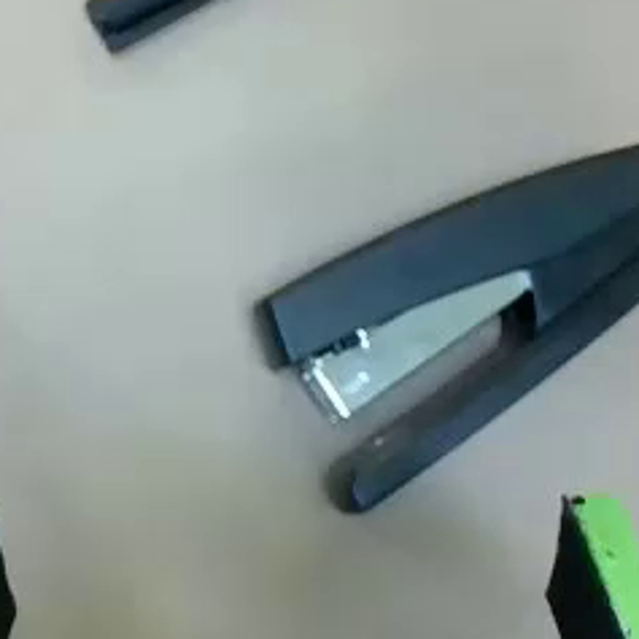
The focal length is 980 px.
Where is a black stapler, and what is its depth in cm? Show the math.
Location: (554, 254)
Edges: (427, 217), (538, 383)
Span in pixels = √((538 - 427)² + (383 - 217)²) = 200 px
Actual span ≈ 4.9 cm
Distance from the camera = focal length × actual span / span in pixels = 980 × 4.9 / 200 = 24.0 cm
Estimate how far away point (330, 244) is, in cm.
25.4
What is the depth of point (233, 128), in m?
0.254
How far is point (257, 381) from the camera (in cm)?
24.8
